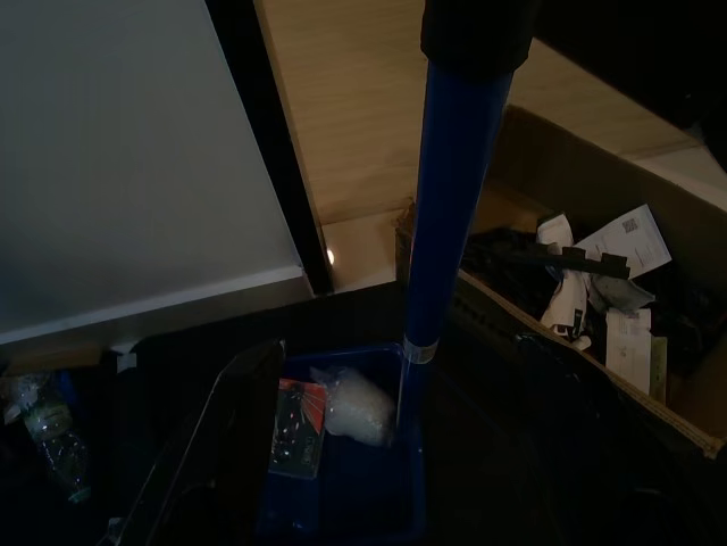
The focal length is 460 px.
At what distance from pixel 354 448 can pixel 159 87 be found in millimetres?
482

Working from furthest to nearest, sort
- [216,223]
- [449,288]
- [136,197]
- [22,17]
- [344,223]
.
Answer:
[344,223] > [216,223] > [136,197] > [22,17] > [449,288]

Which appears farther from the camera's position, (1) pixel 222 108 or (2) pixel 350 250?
(2) pixel 350 250

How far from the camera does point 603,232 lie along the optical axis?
0.634 meters

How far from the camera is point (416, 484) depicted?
52.1cm

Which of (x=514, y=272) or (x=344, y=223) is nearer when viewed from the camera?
(x=514, y=272)

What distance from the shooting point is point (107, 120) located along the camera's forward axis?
0.393 m

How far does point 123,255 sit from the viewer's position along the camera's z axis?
0.550 meters

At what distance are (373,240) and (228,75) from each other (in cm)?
43.1

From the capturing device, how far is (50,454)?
0.600 metres

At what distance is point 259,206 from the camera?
531 millimetres

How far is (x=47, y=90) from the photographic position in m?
0.360

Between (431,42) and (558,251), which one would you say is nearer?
(431,42)

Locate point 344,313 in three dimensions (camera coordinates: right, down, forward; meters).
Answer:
(-0.028, 0.067, 0.716)

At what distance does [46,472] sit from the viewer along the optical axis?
60.7 centimetres

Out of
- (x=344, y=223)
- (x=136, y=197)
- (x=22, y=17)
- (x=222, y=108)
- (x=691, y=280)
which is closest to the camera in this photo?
(x=22, y=17)

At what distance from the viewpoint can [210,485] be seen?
0.215 ft

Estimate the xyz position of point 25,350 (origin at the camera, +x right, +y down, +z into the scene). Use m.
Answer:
(-0.486, 0.116, 0.668)

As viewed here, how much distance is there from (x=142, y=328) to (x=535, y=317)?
0.569 m

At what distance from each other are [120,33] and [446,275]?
12.53 inches

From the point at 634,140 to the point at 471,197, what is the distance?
0.870 m

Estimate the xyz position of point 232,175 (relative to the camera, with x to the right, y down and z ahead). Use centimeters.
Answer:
(-13.5, -9.8, 48.1)

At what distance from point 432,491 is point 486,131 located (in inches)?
22.58
